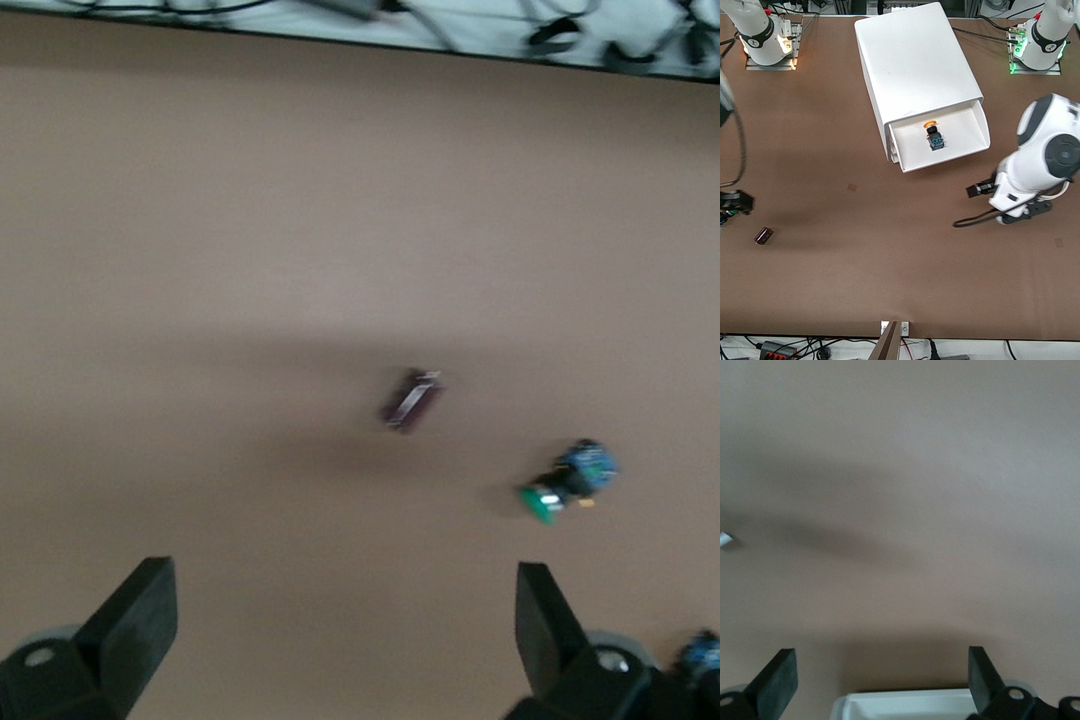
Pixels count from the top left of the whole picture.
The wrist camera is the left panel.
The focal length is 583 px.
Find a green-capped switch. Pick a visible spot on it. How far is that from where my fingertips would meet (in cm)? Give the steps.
Where the fingertips would meet: at (350, 574), depth ≈ 16.4 cm
Green-capped switch: at (566, 477), depth ≈ 49.6 cm
Ahead = object depth - fingertip depth = 49.6 - 16.4 = 33.2 cm
Right of the fingertips ≈ 16.2 cm
Down from the fingertips ≈ 3.9 cm
Straight-line distance = √(ahead² + right² + down²) = √(33.2² + 16.2² + 3.9²) = 37.1 cm
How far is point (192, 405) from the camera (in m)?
0.488
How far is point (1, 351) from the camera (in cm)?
47.6
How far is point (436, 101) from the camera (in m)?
0.476
